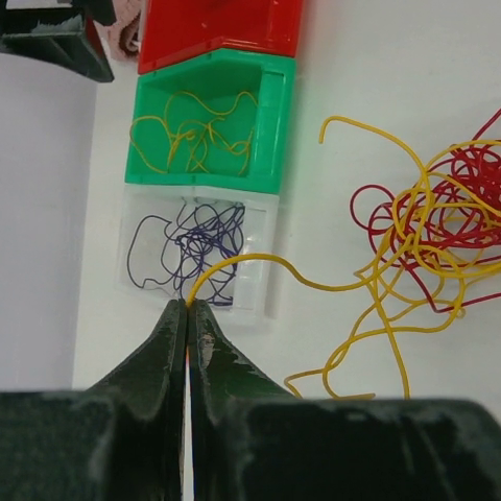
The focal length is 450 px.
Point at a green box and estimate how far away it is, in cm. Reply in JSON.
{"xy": [232, 166], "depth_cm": 48.4}
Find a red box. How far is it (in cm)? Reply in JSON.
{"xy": [192, 26], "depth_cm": 52.4}
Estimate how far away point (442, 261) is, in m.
0.314
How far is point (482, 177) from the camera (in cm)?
28.3
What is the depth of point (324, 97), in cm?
39.9
